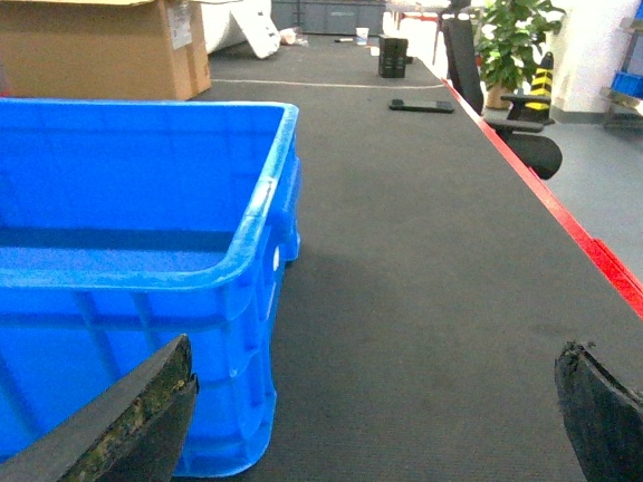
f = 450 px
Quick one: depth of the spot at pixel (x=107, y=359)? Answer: About 24.6 centimetres.
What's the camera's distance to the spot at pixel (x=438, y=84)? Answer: About 152.8 centimetres.
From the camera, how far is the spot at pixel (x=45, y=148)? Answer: About 51.9 centimetres.
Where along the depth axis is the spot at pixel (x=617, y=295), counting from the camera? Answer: About 49.1 centimetres.
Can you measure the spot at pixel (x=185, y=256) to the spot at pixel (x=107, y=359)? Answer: About 28.1 centimetres.
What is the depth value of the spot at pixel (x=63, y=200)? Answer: About 55.2 centimetres.
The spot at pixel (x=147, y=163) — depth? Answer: About 52.3 centimetres.
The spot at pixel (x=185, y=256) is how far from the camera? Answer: About 52.0 centimetres.
